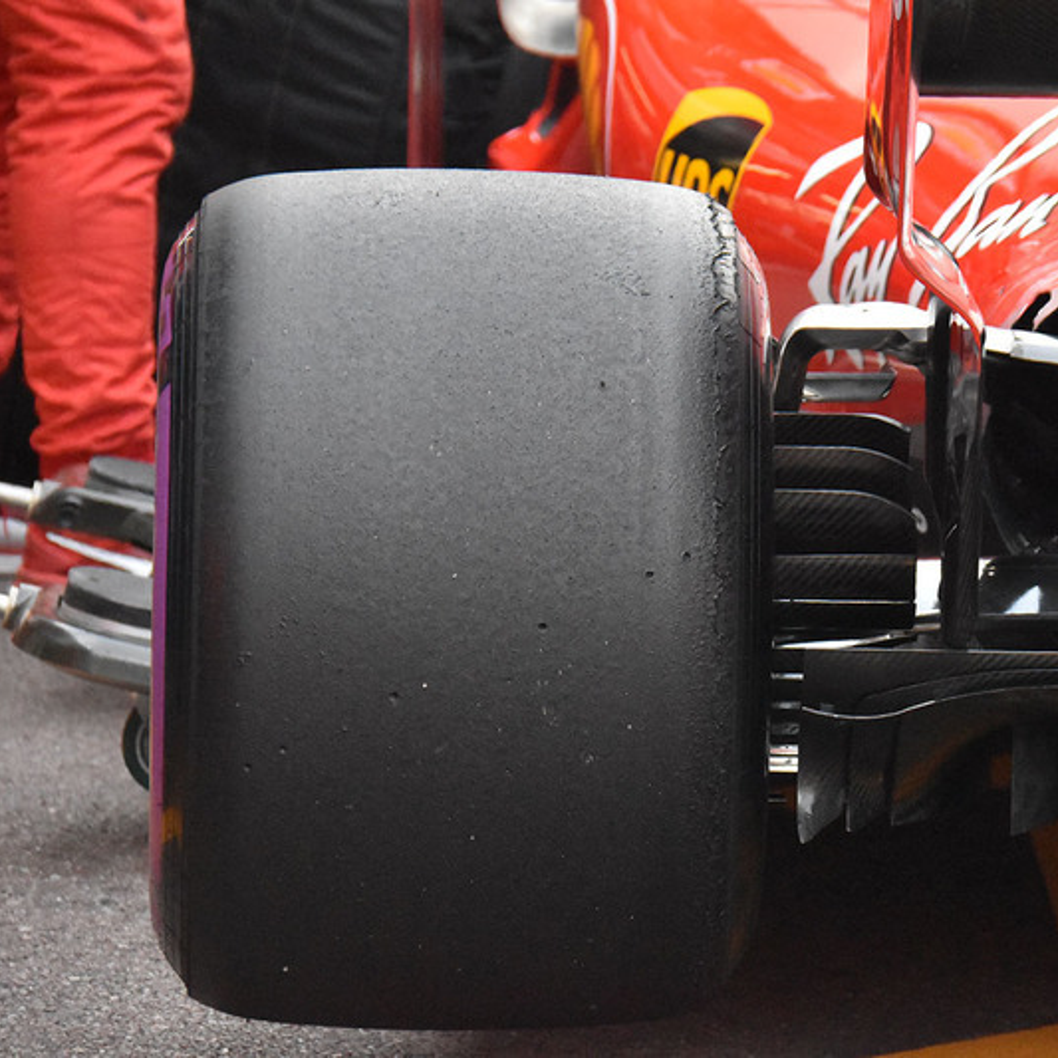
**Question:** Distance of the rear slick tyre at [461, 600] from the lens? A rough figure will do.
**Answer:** 7 ft

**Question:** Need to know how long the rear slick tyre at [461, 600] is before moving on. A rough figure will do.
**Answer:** 2 ft

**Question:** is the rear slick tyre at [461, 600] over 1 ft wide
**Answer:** Yes

